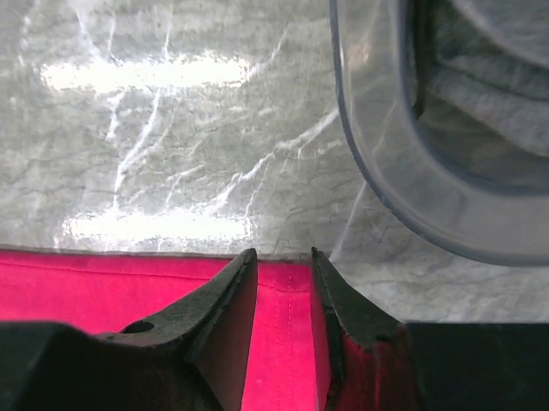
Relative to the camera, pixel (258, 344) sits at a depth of 19.6 centimeters.
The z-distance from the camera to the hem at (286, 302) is 18.7 centimeters.
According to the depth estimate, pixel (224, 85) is 16.5 centimeters from the camera.
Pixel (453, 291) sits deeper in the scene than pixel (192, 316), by 9.4 centimeters.
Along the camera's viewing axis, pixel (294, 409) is 20.5 centimeters out.
